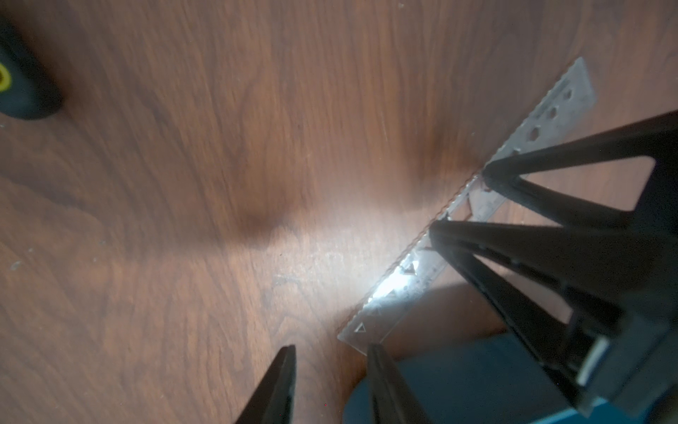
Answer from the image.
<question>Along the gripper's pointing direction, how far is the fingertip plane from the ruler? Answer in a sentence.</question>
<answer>The forward distance from the fingertips along the approach axis to the ruler is 98 millimetres.</answer>
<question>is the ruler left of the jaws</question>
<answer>nope</answer>
